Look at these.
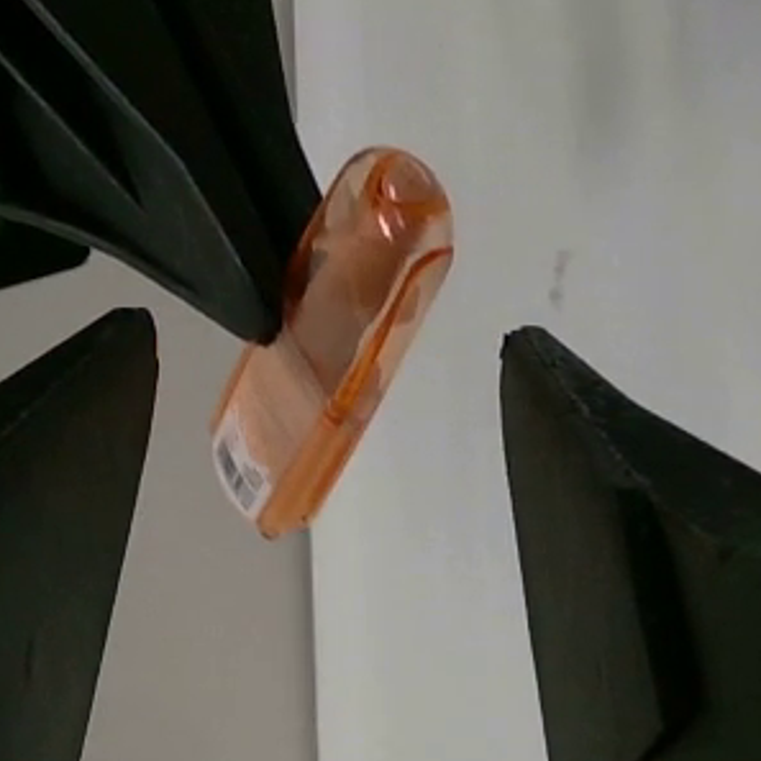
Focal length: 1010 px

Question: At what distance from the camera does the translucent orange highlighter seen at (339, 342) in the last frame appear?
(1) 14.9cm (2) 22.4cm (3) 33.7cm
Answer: 1

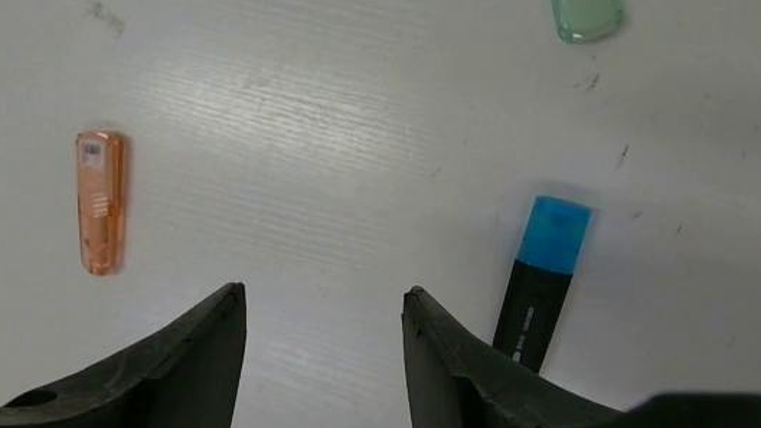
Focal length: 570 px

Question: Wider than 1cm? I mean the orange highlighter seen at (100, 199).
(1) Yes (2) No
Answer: 1

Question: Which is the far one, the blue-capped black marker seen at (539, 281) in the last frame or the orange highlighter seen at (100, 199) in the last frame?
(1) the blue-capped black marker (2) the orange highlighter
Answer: 2

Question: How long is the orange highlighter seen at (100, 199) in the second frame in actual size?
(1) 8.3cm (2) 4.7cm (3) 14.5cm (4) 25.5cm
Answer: 1

